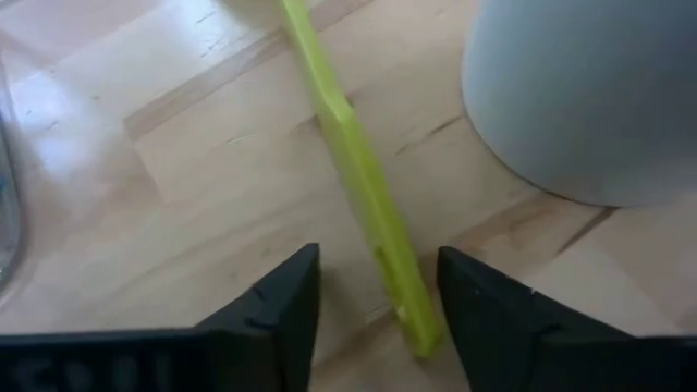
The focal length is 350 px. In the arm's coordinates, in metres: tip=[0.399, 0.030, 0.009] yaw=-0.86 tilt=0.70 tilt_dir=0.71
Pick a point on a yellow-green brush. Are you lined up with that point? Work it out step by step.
Yellow-green brush: at (354, 173)
Where the gripper would land if it went straight down: (384, 260)
Gap right in the image ≈ -0.009 m
Gap up in the image ≈ 0.022 m
Image right, in the arm's axes = (cos(yaw), sin(yaw)) = (cos(-0.86), sin(-0.86)) = (0.652, -0.758)
Image up, in the arm's axes = (-sin(yaw), cos(yaw)) = (0.758, 0.652)
Move = gap right * image right + gap up * image up = -0.009 * (0.652, -0.758) + 0.022 * (0.758, 0.652) = (0.011, 0.021) m
Target = tip + move = (0.399, 0.030) + (0.011, 0.021) = (0.410, 0.051) m
Distance to move = sqrt(0.011^2 + 0.021^2) = 0.024 m
Lined up (within 0.02 m)? 0.024 >= 0.02, so no
